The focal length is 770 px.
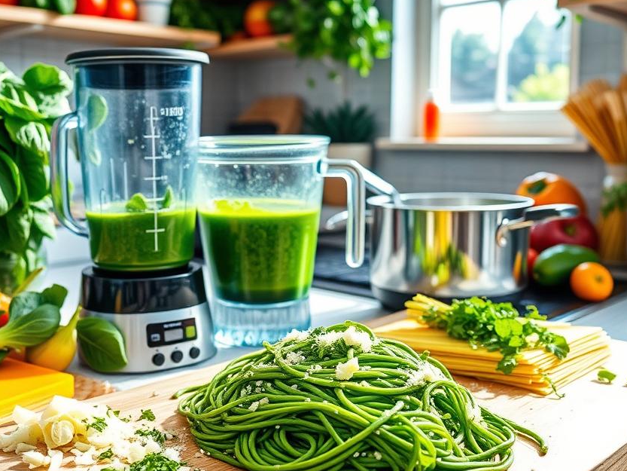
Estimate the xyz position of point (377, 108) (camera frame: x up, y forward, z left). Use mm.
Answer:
(429, 2633, -216)

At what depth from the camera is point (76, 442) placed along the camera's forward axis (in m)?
0.71

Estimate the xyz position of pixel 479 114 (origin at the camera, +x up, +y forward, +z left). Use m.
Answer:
(0.38, 2.46, -0.52)

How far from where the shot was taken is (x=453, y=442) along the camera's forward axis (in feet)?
2.25

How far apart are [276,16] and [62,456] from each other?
2.15m

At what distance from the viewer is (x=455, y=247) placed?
1199 millimetres

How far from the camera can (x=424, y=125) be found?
8.09 ft

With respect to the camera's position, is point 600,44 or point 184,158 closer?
point 184,158

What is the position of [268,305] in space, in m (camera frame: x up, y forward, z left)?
(-0.09, 1.04, 0.06)

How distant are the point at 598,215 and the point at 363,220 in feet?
3.37

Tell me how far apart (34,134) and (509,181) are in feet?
5.15

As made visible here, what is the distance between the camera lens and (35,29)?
7.62ft

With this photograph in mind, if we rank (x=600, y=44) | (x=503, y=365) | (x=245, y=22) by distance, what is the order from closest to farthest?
(x=503, y=365) → (x=600, y=44) → (x=245, y=22)

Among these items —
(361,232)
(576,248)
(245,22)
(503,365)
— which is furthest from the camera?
(245,22)

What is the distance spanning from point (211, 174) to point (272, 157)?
86 millimetres

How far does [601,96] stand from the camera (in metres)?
1.73

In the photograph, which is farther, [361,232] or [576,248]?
[576,248]

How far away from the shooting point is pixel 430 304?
1083 millimetres

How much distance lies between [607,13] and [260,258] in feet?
3.91

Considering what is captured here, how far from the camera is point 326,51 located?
2487 mm

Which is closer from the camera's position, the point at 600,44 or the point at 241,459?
the point at 241,459

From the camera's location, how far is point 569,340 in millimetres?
982

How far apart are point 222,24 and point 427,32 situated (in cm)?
76
